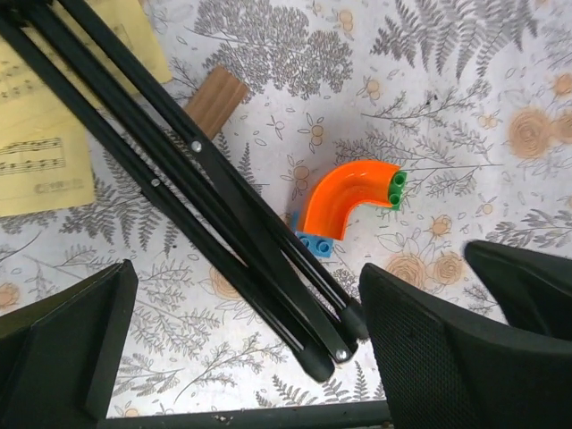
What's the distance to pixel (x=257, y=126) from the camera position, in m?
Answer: Somewhere near 0.307 metres.
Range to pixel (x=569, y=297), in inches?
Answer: 5.5 inches, roughly.
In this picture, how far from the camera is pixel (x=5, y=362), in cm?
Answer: Depth: 6.6 centimetres.
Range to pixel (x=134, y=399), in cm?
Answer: The depth is 29.3 centimetres.
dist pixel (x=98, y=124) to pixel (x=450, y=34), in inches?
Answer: Roughly 11.7 inches in a straight line.
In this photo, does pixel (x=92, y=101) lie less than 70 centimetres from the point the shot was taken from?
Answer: Yes.
